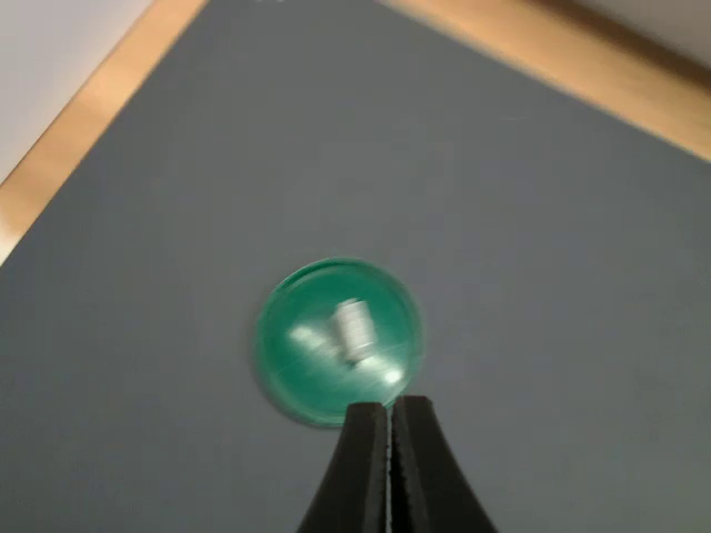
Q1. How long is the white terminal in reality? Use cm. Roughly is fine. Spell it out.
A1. Three centimetres.

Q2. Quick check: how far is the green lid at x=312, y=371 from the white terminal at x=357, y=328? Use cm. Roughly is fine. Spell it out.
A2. Three centimetres.

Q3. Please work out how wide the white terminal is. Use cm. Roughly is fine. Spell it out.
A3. Two centimetres.

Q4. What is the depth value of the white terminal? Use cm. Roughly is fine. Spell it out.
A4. Thirty-seven centimetres.

